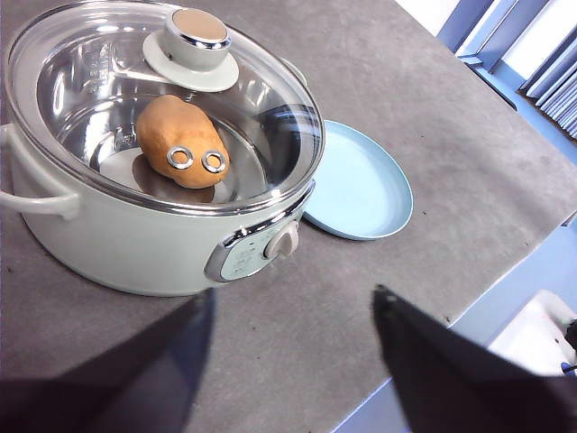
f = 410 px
In the camera's view, shifting the gripper which way, left or right, would narrow the sideways gap to the orange-brown potato? -> left
To tow the orange-brown potato closer to the centre of the photo, which side of it should the rope be tied to, left or right? -> right
